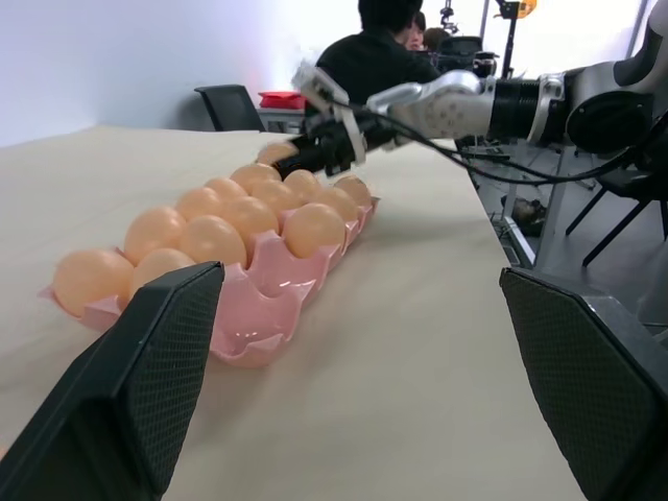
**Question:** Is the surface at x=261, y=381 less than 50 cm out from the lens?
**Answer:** Yes

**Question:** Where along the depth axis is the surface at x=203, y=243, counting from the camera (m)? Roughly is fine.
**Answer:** 0.23

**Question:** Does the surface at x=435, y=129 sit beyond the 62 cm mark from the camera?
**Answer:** No

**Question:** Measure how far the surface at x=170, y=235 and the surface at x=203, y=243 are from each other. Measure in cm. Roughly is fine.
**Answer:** 3

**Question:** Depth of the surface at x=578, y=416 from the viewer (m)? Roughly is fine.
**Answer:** 0.07

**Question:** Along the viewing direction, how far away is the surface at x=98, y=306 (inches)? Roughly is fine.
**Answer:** 8

